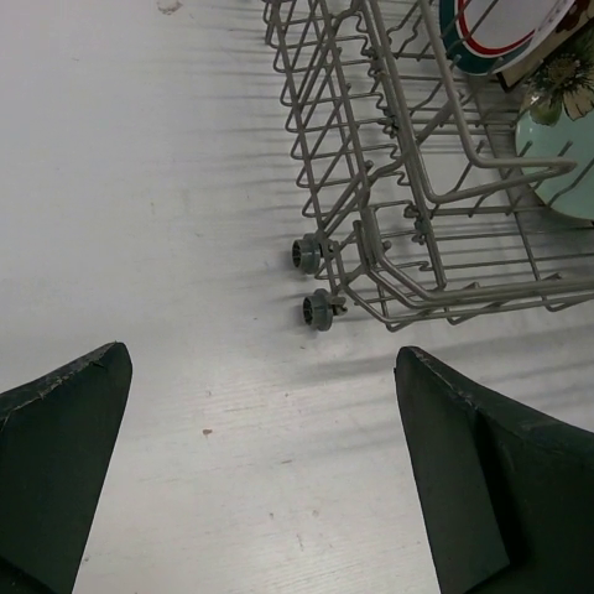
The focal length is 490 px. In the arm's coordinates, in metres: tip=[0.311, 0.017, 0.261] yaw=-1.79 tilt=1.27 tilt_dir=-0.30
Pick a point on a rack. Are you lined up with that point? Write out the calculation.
Rack: at (411, 234)
Spot straight below the gripper: (196, 438)
Error right in the image ≈ 0.191 m
Error up in the image ≈ 0.192 m
Image right, in the arm's axes = (cos(yaw), sin(yaw)) = (cos(-1.79), sin(-1.79)) = (-0.217, -0.976)
Image up, in the arm's axes = (-sin(yaw), cos(yaw)) = (0.976, -0.217)
Move = error right * image right + error up * image up = 0.191 * (-0.217, -0.976) + 0.192 * (0.976, -0.217) = (0.146, -0.228) m
Target = tip + move = (0.311, 0.017) + (0.146, -0.228) = (0.457, -0.211) m
Distance to move = sqrt(0.146^2 + (-0.228)^2) = 0.271 m
Lined up (within 0.02 m)? 0.271 >= 0.02, so no
